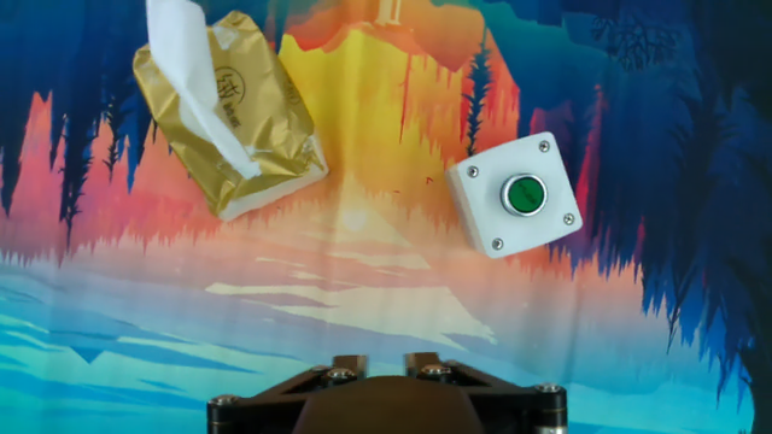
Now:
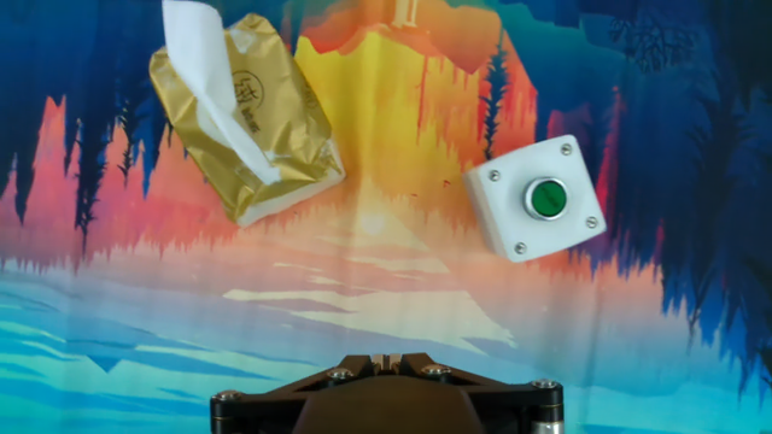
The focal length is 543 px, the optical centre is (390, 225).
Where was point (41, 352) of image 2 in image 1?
[24, 342]
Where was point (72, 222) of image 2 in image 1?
[57, 215]
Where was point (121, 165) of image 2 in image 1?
[106, 160]
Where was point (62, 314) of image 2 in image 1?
[46, 305]
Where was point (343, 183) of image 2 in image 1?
[325, 179]
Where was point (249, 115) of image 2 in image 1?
[230, 110]
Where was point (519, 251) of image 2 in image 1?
[496, 247]
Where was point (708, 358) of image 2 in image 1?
[688, 357]
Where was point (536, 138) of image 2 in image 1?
[518, 135]
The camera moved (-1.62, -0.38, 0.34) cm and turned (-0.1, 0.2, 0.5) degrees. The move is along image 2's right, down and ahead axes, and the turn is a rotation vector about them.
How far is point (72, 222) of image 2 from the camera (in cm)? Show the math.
In image 1: (57, 215)
Lens distortion: small
Without the rotation = (57, 215) rotated by (0.1, -0.2, -0.5) degrees = (54, 217)
Shift in x = 54 − 72 = -18 px
Pixels from centre = 54 − 390 = -336 px
Depth = (focal length × move right − pixels from centre × move ahead) ÷ shift = (543 × (-1.62) − (-336) × 0.34) ÷ (-18) = (-879.66 − (-114.24)) ÷ (-18) = -765.42 ÷ (-18) = 42.5 cm
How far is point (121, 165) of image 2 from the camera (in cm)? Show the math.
In image 1: (106, 160)
Lens distortion: small
Without the rotation = (106, 160) rotated by (0.1, -0.2, -0.5) degrees = (103, 161)
Shift in x = 103 − 121 = -18 px
Pixels from centre = 103 − 390 = -287 px
Depth = (focal length × move right − pixels from centre × move ahead) ÷ shift = (543 × (-1.62) − (-287) × 0.34) ÷ (-18) = (-879.66 − (-97.58)) ÷ (-18) = -782.08 ÷ (-18) = 43.4 cm
